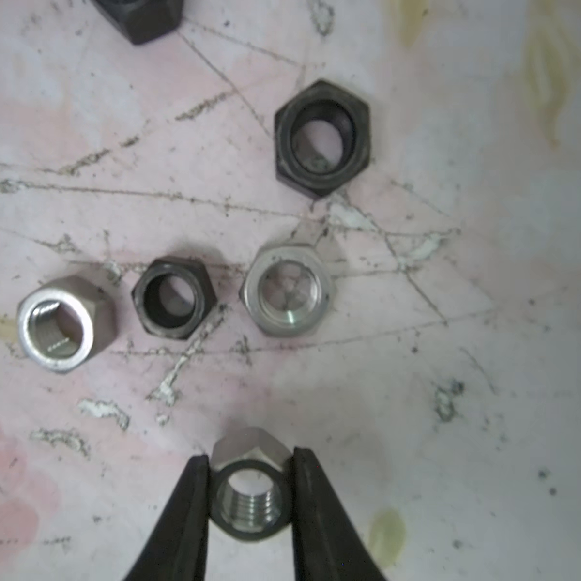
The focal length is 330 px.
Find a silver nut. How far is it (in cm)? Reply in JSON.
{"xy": [65, 319], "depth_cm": 10.2}
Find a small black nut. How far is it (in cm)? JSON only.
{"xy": [143, 19], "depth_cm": 8.1}
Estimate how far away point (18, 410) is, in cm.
10.9
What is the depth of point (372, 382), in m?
0.101
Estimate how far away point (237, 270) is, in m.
0.098
